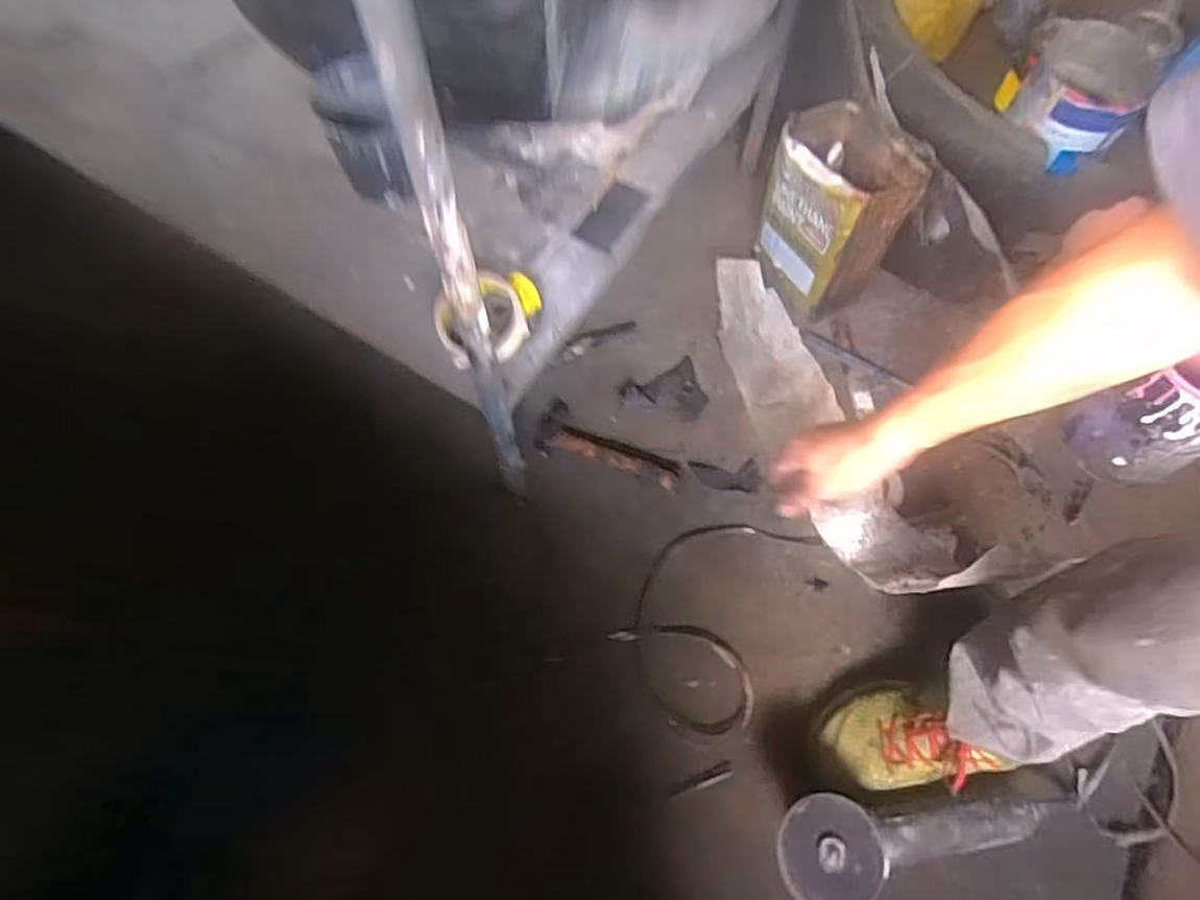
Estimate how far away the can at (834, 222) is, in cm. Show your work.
Edges: (904, 134), (789, 309)
Real span parallel to the image plane ≈ 28.7 cm
Span in the image = √((904 - 789)² + (309 - 134)²) = 209 px
Focal length ≈ 700 px
Distance = focal length · real span / span in the image = 700 · 28.7 / 209 = 96.1 cm
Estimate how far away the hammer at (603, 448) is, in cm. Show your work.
Edges: (540, 416), (673, 489)
Real span parallel to the image plane ≈ 20.3 cm
Span in the image = √((673 - 540)² + (489 - 416)²) = 152 px
Distance = focal length · real span / span in the image = 700 · 20.3 / 152 = 93.5 cm
